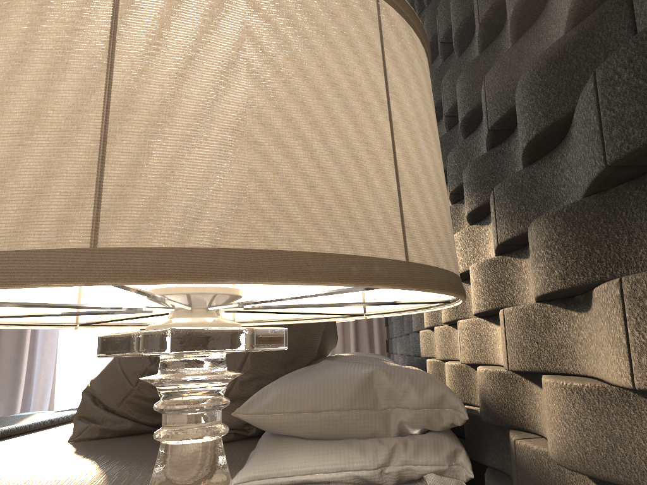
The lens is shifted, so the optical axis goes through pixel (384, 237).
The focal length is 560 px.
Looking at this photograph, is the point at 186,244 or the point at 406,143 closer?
the point at 186,244

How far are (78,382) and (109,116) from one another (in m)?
4.40

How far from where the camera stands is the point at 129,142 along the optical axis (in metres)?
0.28

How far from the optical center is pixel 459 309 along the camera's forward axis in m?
1.38

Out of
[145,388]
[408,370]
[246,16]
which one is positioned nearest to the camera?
[246,16]

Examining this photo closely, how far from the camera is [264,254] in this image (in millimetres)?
282

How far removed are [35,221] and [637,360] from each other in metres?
0.45

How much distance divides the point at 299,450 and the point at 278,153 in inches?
36.2

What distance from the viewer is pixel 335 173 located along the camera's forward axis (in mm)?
320

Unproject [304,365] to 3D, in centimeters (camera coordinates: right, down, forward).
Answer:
(-22, 36, 154)

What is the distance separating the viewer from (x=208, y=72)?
0.98 feet

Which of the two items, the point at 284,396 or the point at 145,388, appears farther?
the point at 145,388

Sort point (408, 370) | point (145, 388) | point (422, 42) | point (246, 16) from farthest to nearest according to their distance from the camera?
point (145, 388) → point (408, 370) → point (422, 42) → point (246, 16)

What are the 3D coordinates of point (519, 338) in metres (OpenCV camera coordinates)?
(0.20, 0.15, 0.83)

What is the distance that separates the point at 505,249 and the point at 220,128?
71 centimetres

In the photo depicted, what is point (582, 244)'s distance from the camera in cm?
61

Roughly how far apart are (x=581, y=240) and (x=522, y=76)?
25cm

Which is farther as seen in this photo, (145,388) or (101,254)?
(145,388)

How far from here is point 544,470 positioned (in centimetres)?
76

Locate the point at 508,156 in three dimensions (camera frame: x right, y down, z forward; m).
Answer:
(0.22, -0.14, 0.97)

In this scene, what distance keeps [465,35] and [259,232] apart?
1038mm

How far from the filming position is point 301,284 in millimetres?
288

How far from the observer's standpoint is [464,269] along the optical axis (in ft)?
4.06
